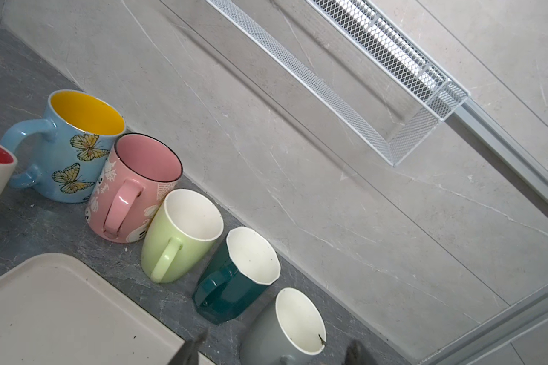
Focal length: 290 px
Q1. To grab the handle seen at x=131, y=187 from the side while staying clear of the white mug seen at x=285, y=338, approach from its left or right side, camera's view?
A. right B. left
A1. B.

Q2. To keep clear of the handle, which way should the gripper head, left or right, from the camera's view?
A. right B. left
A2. A.

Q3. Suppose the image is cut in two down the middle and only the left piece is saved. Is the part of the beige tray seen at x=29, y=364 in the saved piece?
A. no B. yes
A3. B.

